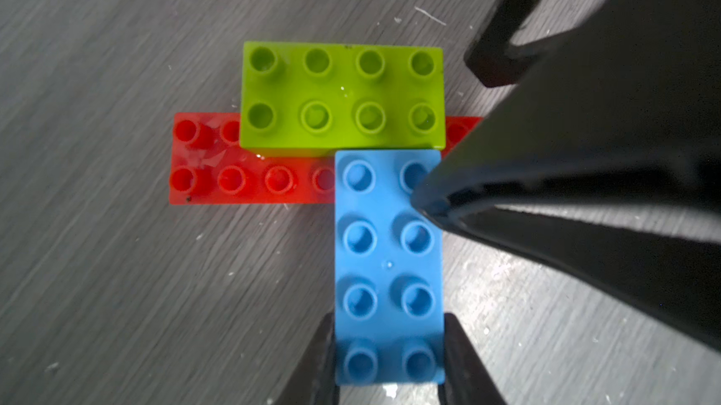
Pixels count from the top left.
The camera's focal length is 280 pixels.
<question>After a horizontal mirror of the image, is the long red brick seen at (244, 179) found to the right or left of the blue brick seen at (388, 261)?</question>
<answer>right</answer>
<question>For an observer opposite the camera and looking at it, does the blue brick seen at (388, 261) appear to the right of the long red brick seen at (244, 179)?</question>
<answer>no</answer>
